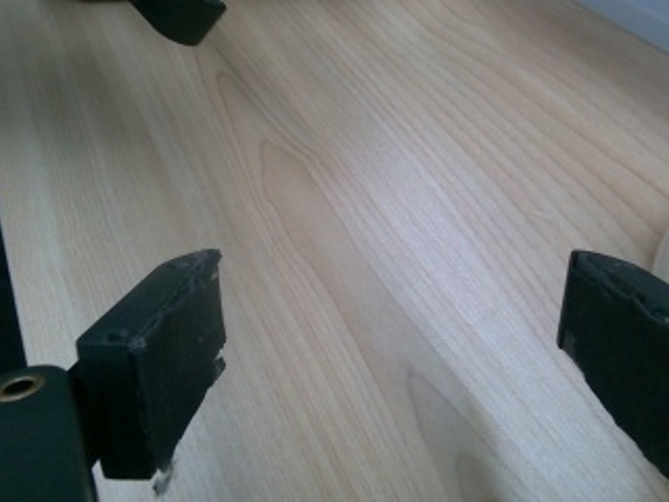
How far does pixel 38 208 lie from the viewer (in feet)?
0.730

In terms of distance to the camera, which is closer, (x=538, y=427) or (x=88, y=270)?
(x=538, y=427)

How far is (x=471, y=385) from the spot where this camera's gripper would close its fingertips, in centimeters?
6.8

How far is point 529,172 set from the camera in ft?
0.630

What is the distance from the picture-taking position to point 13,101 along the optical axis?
0.861 ft

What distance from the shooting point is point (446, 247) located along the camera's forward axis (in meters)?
0.181

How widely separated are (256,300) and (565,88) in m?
0.173

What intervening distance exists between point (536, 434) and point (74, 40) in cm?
32.2

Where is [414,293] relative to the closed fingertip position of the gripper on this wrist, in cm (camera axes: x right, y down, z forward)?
(1.7, 1.0, 6.2)

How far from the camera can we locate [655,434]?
6.7cm

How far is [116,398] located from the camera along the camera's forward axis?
2.61 inches

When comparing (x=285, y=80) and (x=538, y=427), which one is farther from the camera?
(x=285, y=80)

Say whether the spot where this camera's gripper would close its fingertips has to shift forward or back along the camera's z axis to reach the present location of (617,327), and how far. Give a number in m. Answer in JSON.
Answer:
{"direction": "back", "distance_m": 0.038}

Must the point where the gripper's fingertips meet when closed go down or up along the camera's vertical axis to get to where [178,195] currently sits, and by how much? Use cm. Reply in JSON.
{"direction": "up", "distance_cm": 3.2}

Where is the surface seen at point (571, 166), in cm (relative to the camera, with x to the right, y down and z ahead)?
(10.2, -3.6, 19.0)

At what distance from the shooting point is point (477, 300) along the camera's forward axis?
16.9 cm

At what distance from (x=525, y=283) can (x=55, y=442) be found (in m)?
0.156

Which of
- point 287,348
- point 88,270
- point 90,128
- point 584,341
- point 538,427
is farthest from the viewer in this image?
point 90,128

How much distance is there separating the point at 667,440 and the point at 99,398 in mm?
84

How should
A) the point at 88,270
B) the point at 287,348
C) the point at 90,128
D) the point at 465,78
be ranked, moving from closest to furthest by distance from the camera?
the point at 287,348 < the point at 88,270 < the point at 465,78 < the point at 90,128

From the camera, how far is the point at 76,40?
28.1cm

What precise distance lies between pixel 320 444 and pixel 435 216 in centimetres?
9.9

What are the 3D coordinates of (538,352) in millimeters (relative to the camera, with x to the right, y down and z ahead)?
(72, 36, 157)

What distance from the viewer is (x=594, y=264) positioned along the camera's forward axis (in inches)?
3.25

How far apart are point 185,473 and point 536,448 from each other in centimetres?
11.8

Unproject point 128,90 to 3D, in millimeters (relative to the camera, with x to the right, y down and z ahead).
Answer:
(-112, -87, 252)

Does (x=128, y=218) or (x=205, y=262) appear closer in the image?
(x=205, y=262)
